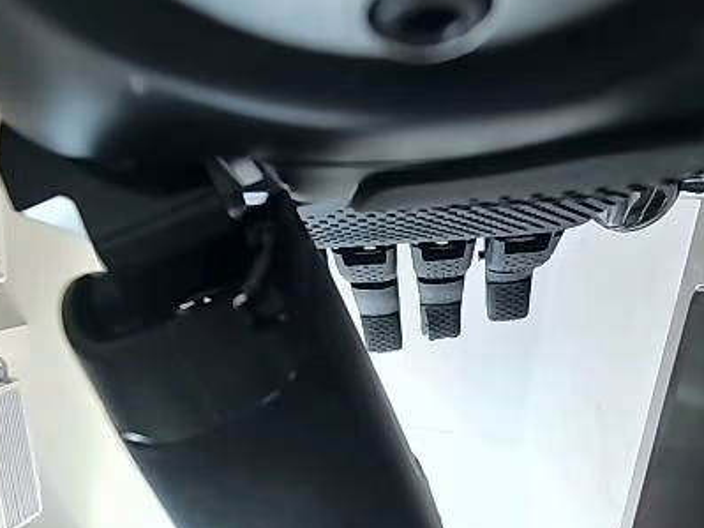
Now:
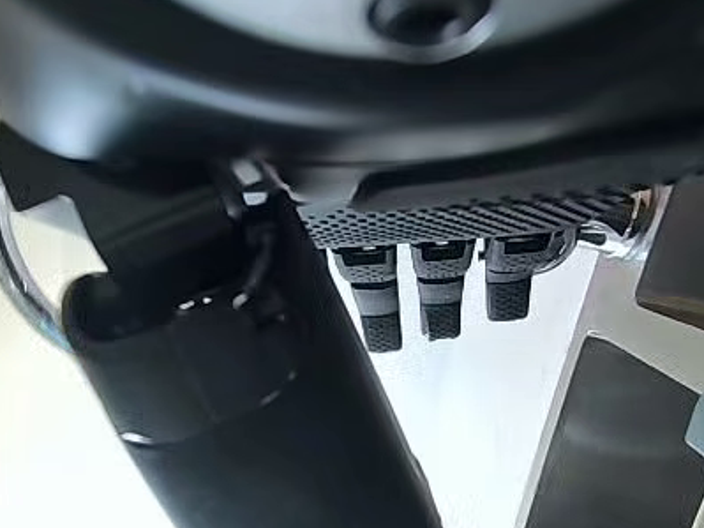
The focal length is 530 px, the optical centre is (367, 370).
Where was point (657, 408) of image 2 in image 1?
out of view
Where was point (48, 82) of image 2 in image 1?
on the gripper
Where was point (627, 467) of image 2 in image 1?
out of view
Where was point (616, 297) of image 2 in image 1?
out of view
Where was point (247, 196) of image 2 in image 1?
on the gripper
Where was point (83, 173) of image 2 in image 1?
on the gripper
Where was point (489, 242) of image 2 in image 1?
on the gripper
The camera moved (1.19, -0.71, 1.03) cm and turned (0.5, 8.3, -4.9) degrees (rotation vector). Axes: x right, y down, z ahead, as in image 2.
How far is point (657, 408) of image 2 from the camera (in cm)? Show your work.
Same point in image 1: out of view, so can't triangulate
Estimated depth ≈ 32.5 cm
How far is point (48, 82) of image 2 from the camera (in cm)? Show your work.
Same point in image 1: it moves with the camera, so can't triangulate
Estimated depth ≈ 4.5 cm
